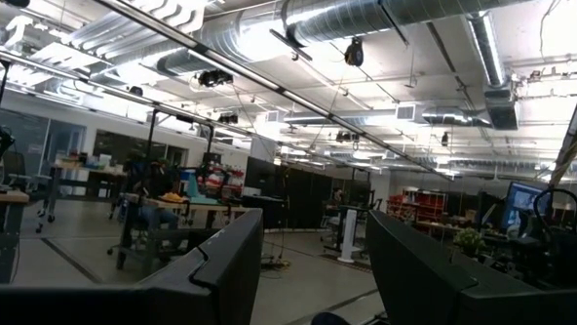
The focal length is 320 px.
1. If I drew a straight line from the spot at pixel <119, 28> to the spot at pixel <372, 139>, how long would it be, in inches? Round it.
146 in
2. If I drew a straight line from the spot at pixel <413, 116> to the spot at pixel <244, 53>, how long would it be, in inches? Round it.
105 in
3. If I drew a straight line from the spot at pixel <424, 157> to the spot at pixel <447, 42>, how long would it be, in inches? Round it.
91 in
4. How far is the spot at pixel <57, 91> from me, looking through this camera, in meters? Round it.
4.62 m
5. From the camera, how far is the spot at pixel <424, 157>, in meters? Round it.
5.02 m
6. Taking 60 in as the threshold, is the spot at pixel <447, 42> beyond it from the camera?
Yes
